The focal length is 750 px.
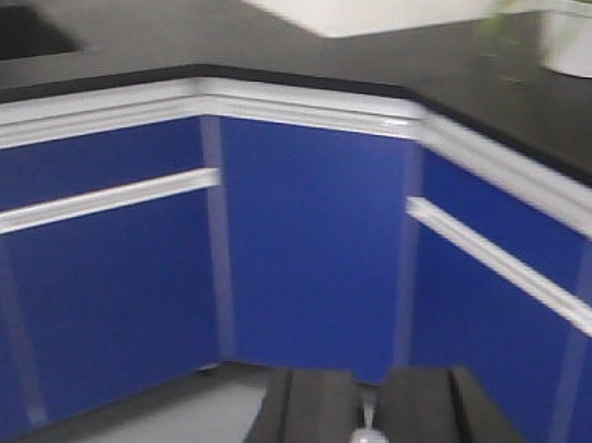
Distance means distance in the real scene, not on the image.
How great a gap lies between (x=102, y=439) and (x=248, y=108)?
70.2cm

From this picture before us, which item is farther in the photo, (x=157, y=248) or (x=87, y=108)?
(x=157, y=248)

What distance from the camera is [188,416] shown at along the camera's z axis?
1532 mm

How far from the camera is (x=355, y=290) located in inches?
55.89

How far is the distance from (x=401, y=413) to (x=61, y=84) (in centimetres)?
117.6

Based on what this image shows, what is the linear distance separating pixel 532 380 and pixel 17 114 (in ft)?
2.910

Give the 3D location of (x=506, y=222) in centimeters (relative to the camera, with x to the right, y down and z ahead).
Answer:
(31.6, 0.1, 110.1)

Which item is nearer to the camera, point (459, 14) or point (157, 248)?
point (157, 248)

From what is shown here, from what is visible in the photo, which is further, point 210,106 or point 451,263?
point 210,106

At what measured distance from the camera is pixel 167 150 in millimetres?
1337

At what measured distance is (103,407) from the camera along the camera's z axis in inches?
61.47

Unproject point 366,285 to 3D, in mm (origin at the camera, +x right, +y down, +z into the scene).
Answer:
(133, 123, 1406)

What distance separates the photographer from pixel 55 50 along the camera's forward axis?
146.8 cm

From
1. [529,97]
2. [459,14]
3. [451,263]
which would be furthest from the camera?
[459,14]

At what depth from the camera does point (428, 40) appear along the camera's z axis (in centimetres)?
143.8

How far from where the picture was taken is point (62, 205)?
128.3 centimetres

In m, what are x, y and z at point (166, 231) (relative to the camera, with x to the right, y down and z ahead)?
(-0.236, 0.018, 1.399)

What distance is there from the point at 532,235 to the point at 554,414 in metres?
0.284

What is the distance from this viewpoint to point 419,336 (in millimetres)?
1388

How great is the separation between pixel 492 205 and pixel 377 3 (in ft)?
1.768

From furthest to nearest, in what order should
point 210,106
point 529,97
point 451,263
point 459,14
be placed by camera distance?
1. point 459,14
2. point 210,106
3. point 451,263
4. point 529,97

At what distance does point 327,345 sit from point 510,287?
48.6 cm

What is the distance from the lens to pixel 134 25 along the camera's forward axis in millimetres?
1474
